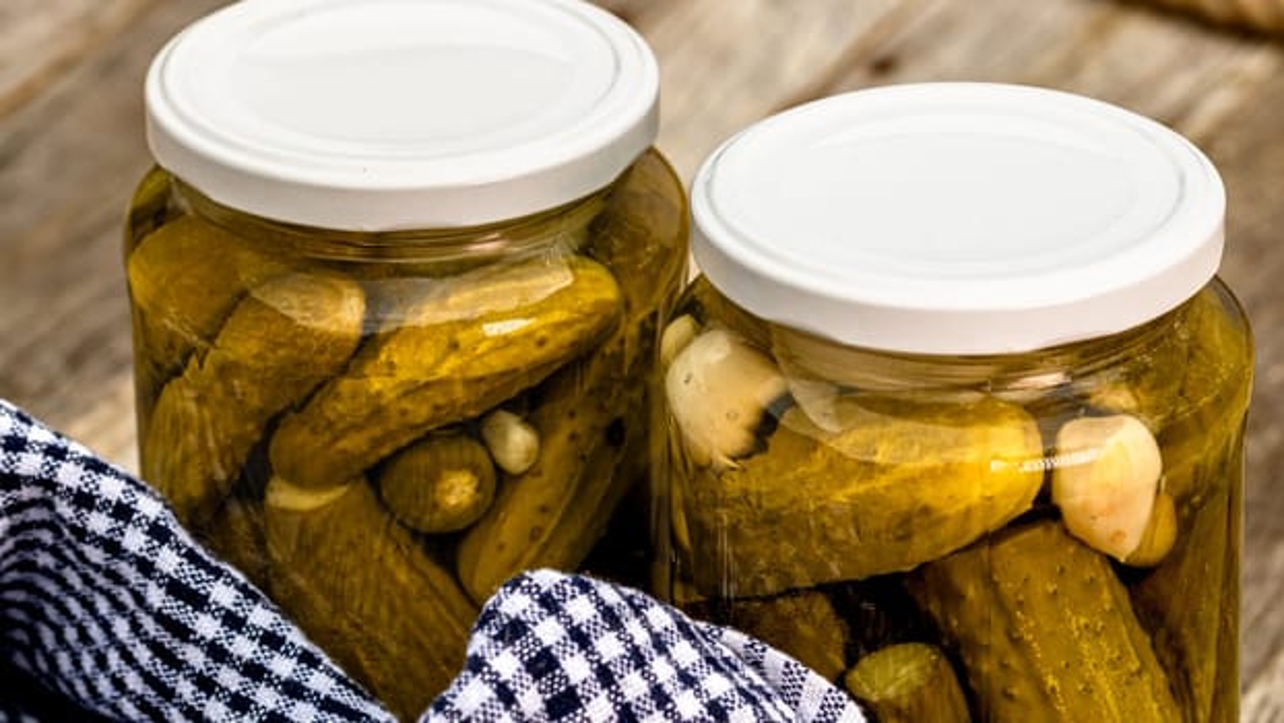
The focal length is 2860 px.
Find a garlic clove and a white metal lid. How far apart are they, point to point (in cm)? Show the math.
Garlic clove: at (1107, 482), depth ≈ 44.0 cm
White metal lid: at (956, 219), depth ≈ 45.2 cm
Gap in the image plane ≈ 4.6 cm
Depth gap = 45.2 - 44.0 = 1.2 cm
Straight-line distance = √(gap in the image plane² + depth gap²) = √(4.6² + 1.2²) = 4.8 cm
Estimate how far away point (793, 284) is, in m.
0.436
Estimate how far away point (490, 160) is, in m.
0.469
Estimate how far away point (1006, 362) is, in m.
0.440
